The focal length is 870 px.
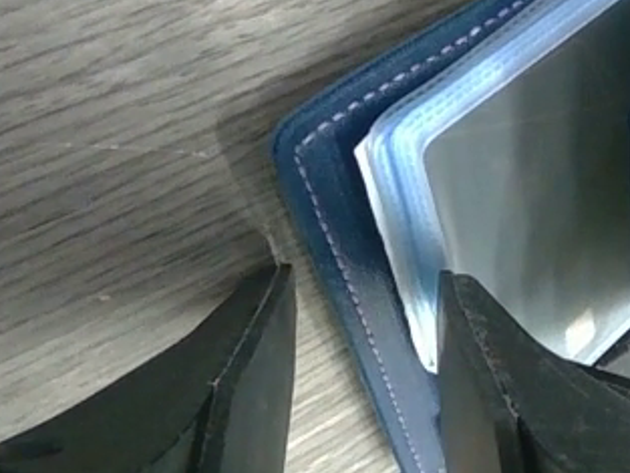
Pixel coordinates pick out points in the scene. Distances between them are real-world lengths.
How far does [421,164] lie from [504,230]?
0.03 meters

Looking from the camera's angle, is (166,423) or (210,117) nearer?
(166,423)

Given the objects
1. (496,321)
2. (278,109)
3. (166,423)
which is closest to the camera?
(166,423)

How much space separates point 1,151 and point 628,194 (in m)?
0.13

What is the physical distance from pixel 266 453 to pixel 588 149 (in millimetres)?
95

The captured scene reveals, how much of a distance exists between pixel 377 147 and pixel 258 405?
5.0cm

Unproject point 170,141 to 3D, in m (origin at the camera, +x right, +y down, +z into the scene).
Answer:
(-0.021, -0.014, 0.128)

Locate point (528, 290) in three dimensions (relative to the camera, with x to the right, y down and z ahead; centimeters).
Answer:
(4.4, 1.1, 17.7)

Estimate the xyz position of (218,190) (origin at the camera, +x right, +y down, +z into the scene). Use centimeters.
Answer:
(-1.5, -0.7, 13.7)

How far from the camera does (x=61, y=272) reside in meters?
0.13

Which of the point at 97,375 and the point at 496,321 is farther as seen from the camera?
the point at 97,375

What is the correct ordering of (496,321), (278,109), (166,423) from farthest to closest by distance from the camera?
(278,109), (496,321), (166,423)

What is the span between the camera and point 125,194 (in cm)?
12.9

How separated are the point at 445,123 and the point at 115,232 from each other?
55 millimetres

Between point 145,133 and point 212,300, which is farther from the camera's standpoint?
point 212,300

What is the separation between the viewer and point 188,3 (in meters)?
0.12

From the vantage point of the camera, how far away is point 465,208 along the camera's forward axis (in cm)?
15.5

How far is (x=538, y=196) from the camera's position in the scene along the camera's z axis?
16.7cm

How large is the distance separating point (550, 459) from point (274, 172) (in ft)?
0.28

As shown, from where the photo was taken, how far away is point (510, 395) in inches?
3.47

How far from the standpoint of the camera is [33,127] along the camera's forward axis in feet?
0.38

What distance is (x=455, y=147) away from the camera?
14.6 cm

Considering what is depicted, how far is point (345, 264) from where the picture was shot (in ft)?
0.50
